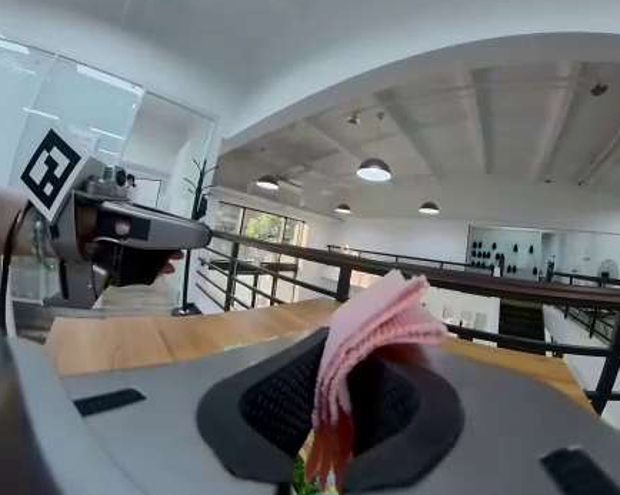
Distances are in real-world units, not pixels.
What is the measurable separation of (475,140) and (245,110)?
4044mm

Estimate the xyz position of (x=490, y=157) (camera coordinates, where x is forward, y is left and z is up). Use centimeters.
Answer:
(340.7, -380.6, 186.9)

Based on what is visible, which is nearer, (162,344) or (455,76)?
(162,344)

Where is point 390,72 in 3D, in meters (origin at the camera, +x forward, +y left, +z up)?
(0.967, -0.445, 1.022)

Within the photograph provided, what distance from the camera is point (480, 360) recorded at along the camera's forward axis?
471 millimetres

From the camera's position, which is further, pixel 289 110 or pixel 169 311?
pixel 169 311

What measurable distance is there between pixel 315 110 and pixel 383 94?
6.958ft

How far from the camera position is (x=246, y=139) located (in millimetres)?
2270

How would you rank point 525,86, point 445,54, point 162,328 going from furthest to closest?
point 525,86, point 445,54, point 162,328

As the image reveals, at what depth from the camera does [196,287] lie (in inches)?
93.67

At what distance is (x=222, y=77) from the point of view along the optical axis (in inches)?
85.10

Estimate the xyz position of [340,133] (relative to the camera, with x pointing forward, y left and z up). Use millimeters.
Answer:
(3996, -583, 2315)

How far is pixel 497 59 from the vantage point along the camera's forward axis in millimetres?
596

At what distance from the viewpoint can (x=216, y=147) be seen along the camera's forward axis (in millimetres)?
2329

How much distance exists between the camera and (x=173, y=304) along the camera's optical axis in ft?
7.99

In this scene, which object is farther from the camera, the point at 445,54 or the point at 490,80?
the point at 490,80

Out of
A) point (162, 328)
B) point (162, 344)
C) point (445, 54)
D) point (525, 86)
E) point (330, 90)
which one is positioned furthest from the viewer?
point (525, 86)

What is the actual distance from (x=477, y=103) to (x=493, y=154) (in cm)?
165.3

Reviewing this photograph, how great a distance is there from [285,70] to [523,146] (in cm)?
436.1

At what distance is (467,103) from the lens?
7.736ft

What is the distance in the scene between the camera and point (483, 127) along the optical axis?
2702 mm

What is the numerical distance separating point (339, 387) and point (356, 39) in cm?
186.8

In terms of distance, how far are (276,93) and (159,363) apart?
212.4 centimetres
